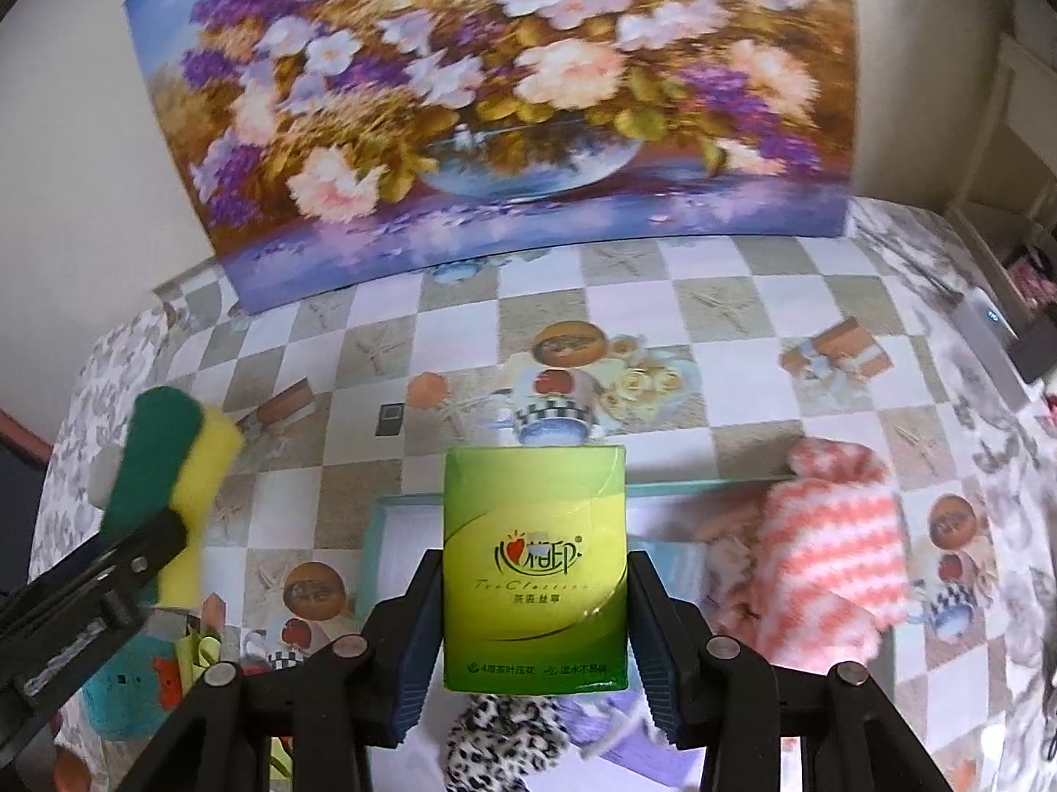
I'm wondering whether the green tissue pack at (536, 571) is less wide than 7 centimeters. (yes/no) yes
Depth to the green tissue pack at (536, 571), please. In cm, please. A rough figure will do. 10
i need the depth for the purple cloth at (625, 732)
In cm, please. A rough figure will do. 19
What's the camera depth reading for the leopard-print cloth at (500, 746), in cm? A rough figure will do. 17
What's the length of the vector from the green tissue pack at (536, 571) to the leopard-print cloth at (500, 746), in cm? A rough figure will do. 12
